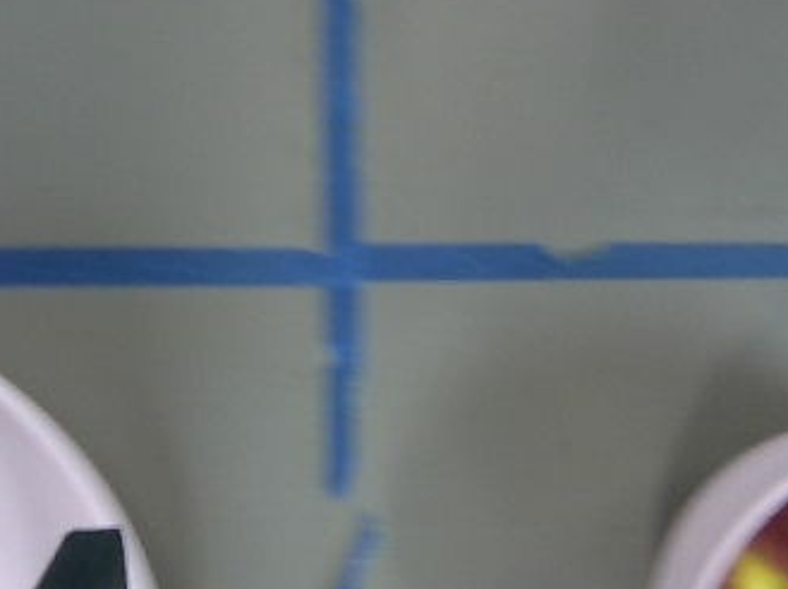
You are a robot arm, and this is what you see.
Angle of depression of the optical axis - 74°
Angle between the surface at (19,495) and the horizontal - 31°
